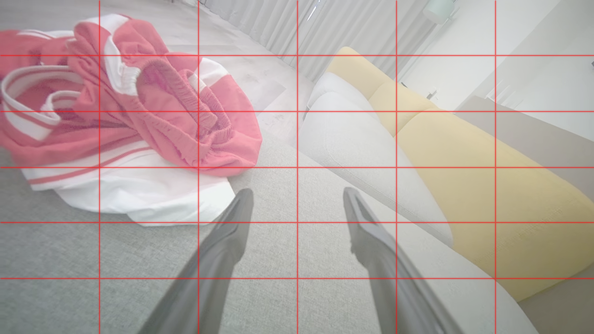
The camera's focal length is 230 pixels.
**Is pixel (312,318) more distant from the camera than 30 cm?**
Nope

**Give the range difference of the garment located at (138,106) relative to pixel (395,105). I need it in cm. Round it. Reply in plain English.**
That's about -172 cm.

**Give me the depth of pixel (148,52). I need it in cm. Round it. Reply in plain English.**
I'd estimate 19 cm.

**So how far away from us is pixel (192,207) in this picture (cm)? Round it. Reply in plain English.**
Roughly 18 cm from the viewpoint.

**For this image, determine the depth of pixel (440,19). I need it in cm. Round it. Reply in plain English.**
Pixel (440,19) sits about 255 cm away.

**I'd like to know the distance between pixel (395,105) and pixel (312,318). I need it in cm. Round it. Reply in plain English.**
Roughly 201 cm.

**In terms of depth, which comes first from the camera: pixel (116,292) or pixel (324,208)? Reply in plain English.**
Pixel (116,292) sits closer.

